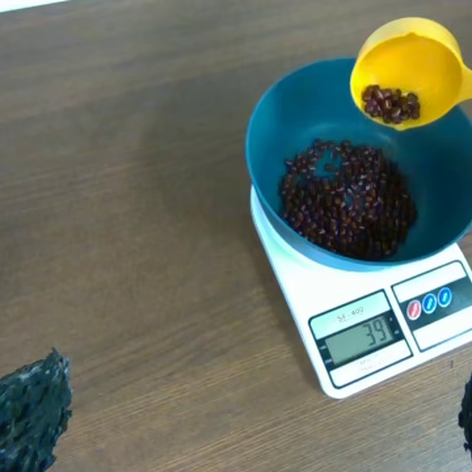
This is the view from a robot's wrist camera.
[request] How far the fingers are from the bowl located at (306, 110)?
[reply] 11.4 inches.
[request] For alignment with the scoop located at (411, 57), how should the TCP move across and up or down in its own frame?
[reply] Right 3.1 inches and up 2.3 inches.
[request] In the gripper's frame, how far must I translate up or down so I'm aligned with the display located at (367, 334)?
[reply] Down 5.5 inches.
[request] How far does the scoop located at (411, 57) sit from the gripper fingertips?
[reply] 8.6 inches.
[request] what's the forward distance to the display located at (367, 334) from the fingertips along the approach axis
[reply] 7.5 inches.
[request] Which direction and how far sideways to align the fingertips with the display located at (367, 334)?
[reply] Right 2.9 inches.
